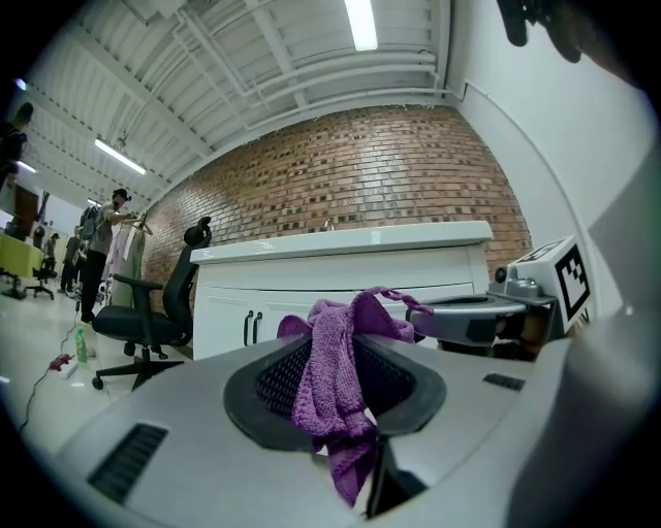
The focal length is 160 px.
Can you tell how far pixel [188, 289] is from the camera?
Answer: 758 millimeters
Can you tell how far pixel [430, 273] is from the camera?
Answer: 336 millimeters
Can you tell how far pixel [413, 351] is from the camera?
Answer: 61 millimeters
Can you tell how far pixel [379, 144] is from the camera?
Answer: 1036 millimeters
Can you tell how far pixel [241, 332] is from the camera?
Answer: 430 millimeters
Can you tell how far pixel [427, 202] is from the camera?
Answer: 843 millimeters
